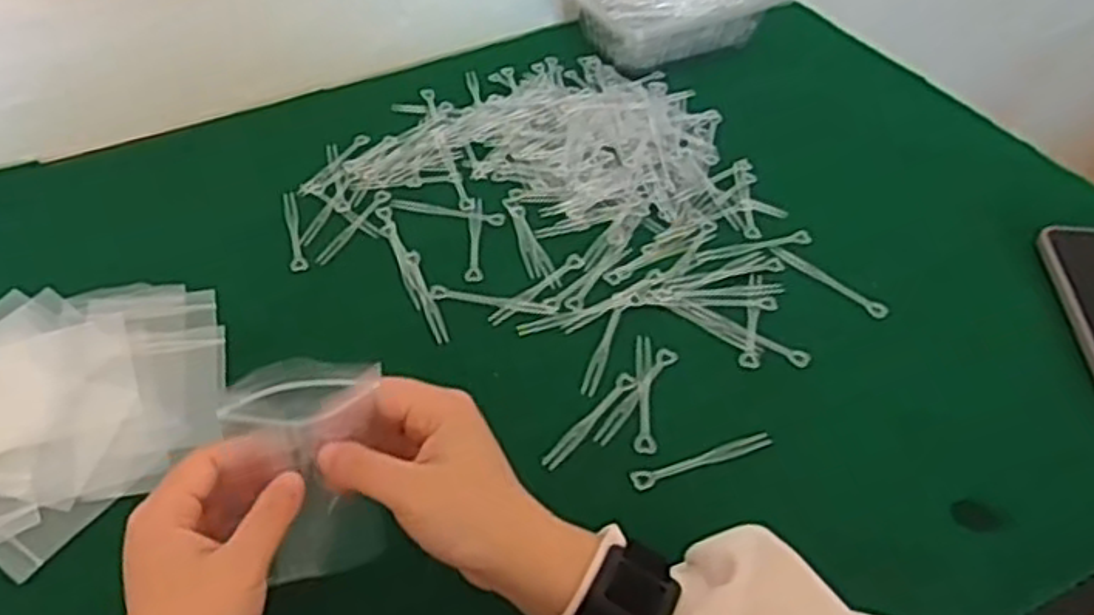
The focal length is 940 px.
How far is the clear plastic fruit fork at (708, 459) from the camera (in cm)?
53.5
